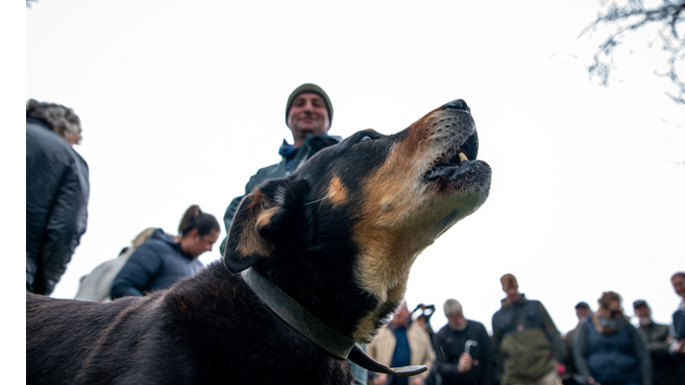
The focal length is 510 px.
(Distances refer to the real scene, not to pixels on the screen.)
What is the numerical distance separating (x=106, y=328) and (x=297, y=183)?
1149 mm

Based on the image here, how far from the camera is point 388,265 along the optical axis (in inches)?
104

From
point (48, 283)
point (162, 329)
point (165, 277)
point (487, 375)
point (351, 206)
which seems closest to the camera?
point (162, 329)

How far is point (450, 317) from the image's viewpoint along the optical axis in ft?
24.4

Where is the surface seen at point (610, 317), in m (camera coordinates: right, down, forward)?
(3.57, 1.67, 6.61)

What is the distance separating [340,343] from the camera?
2429 mm

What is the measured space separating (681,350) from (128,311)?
6.02 m

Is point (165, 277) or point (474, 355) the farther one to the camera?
point (474, 355)

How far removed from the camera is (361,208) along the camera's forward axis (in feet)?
8.62

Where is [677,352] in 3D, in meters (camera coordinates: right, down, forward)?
(3.91, 1.86, 5.77)

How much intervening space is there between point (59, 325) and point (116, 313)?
0.31 meters

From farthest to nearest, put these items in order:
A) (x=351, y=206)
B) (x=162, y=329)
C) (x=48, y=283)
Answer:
(x=48, y=283)
(x=351, y=206)
(x=162, y=329)

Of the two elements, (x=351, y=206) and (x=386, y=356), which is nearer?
(x=351, y=206)

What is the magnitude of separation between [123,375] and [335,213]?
3.87 ft

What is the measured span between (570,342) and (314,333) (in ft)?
25.0

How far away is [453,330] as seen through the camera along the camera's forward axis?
24.2ft

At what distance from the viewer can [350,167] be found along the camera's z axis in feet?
9.03

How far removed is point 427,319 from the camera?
8.49 metres

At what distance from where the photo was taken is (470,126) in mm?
2685

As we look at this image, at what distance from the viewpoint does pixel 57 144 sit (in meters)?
3.91

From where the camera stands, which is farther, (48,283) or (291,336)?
(48,283)

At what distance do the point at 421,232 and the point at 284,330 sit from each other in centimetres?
86

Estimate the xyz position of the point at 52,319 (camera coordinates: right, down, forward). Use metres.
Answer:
(-1.48, 0.65, 2.66)
